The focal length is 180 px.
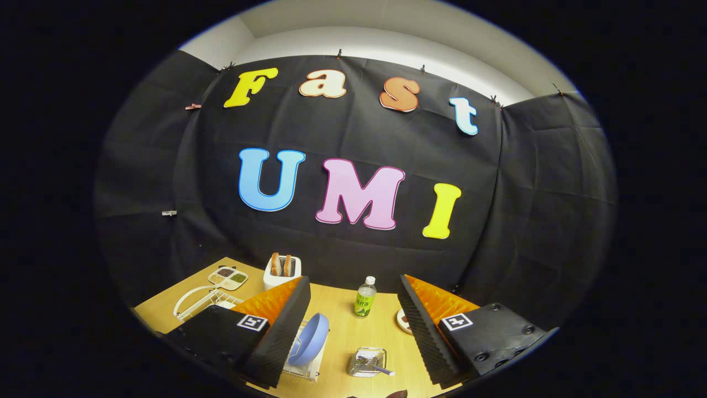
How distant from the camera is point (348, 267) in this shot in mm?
761

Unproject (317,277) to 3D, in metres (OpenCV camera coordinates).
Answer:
(-0.187, 0.372, 0.757)

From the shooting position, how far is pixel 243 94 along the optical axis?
582mm

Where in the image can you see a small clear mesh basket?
(367, 361)

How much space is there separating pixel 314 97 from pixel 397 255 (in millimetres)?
884

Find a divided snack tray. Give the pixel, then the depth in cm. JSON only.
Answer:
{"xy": [227, 277], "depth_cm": 51.8}

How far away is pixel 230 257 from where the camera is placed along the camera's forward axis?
701 mm

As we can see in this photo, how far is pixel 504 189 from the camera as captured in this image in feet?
2.439

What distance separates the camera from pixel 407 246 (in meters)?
0.774

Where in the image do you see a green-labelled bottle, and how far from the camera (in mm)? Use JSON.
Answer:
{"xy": [364, 298], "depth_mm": 484}

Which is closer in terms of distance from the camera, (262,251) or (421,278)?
(262,251)

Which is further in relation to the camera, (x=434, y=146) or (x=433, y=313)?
(x=434, y=146)

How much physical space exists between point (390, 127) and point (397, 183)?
27.1 centimetres

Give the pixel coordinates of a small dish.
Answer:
(403, 320)

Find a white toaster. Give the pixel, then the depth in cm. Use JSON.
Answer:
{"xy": [283, 270], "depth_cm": 52.1}

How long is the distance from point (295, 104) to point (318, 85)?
5.99 inches

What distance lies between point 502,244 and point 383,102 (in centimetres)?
98.3

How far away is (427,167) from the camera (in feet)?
2.379

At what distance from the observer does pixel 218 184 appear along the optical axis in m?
0.645

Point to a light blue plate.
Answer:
(310,339)

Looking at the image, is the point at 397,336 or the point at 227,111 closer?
the point at 397,336

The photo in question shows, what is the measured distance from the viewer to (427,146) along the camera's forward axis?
2.334 ft

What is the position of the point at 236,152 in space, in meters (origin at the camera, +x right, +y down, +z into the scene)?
(-0.539, -0.270, 0.631)
